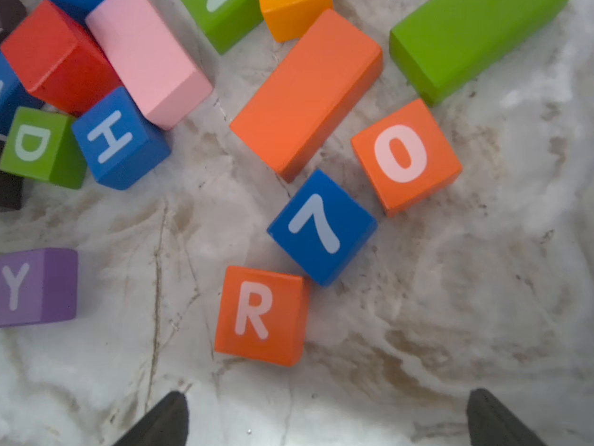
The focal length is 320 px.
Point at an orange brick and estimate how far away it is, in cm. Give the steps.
Location: (305, 92)
Endpoints: (258, 155), (361, 31)
Size in the image = sqrt((361 - 258)^2 + (155 - 31)^2) = 161 px
Physical size ≈ 5.8 cm
Distance from the camera = focal length * physical size / size in the image = 320 * 5.8 / 161 = 11.5 cm
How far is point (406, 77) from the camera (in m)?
0.129
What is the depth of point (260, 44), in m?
0.144
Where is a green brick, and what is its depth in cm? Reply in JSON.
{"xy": [480, 18], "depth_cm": 11.3}
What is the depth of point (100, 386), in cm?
13.6
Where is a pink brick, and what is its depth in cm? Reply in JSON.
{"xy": [147, 51], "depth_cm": 13.6}
